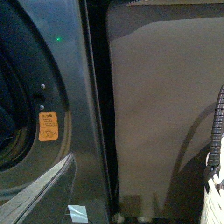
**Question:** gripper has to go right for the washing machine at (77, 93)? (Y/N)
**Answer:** N

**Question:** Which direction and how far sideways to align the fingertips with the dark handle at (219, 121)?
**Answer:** 0.085 m to the right, approximately.

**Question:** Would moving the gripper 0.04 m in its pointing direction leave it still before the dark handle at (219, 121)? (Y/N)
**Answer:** Y

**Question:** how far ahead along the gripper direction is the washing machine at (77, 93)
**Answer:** Roughly 0.197 m ahead of the tips.

